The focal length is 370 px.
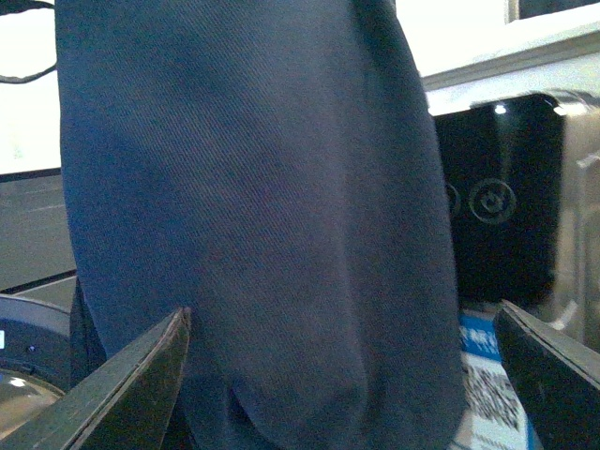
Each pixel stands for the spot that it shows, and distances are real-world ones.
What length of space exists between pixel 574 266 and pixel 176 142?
162 millimetres

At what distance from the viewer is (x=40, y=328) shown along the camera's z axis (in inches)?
19.19

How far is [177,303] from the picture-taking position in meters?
0.11

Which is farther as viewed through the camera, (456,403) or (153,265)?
(456,403)

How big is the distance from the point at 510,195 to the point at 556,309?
4.9 centimetres

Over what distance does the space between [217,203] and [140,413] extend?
0.171ft

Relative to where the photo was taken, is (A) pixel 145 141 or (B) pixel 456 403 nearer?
(A) pixel 145 141

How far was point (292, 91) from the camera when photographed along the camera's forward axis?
10.8 centimetres

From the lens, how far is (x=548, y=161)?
14.4cm

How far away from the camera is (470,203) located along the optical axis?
161 mm

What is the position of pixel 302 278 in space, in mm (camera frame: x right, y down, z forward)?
(1, 15, 110)

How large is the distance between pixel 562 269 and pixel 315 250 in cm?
10.6

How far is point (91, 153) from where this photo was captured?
10.9cm

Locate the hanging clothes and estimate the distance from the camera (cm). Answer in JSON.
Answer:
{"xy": [254, 217], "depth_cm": 10.3}

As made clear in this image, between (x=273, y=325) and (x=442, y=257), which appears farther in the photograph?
(x=442, y=257)

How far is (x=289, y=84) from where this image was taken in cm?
10.7

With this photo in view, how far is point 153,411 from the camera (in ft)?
0.27

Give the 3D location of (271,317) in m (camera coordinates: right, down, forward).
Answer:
(-0.008, 0.025, 0.105)
